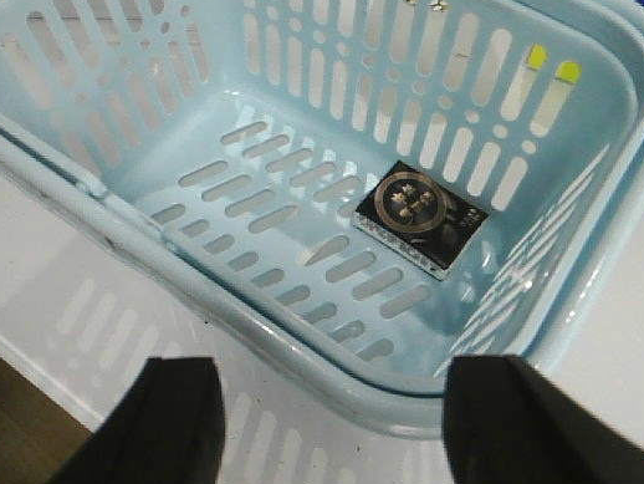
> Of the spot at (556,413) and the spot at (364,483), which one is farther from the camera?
The spot at (364,483).
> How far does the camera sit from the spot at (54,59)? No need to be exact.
13 inches.
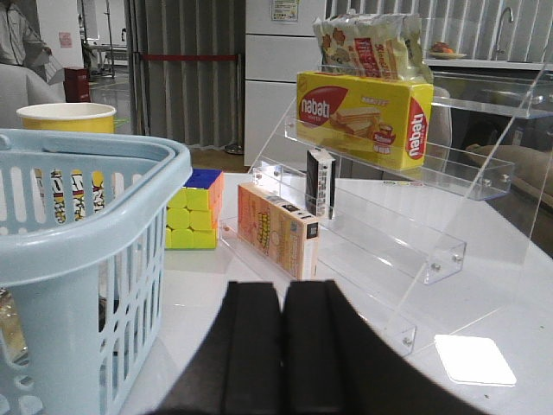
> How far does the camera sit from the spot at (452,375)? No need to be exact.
15 inches.
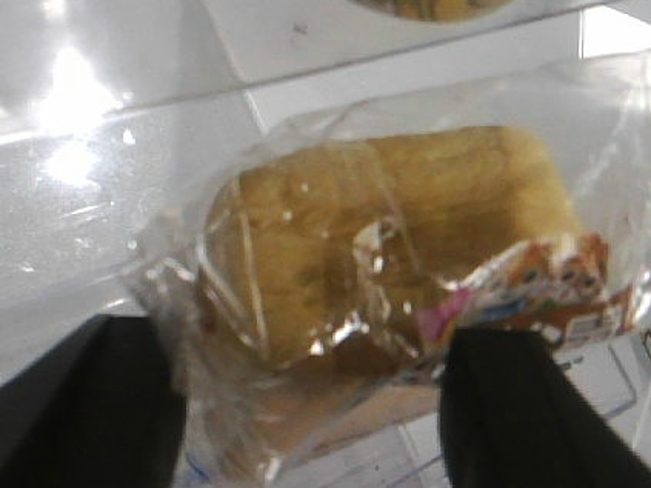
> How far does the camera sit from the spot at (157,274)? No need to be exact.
4 inches.
